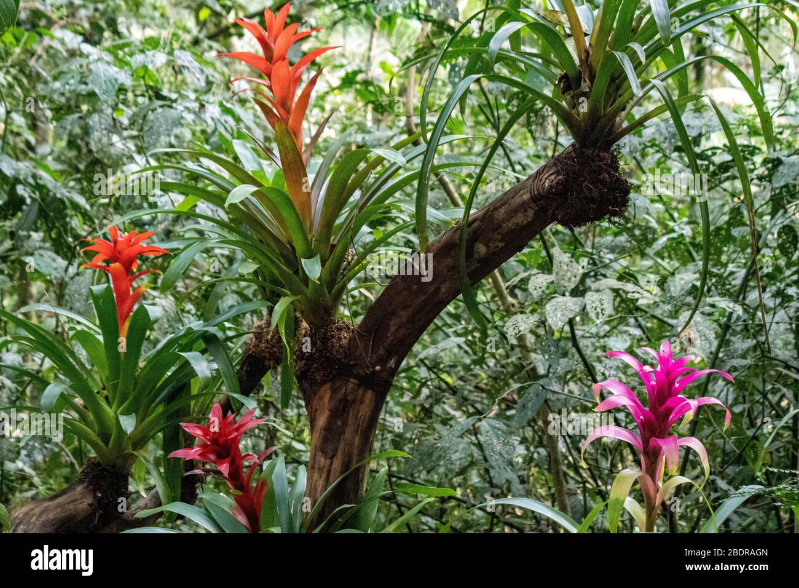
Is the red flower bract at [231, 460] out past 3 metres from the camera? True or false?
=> false
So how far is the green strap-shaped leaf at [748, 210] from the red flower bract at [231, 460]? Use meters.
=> 1.05
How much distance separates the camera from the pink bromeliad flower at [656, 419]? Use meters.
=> 1.62
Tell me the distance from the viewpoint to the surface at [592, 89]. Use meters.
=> 1.60
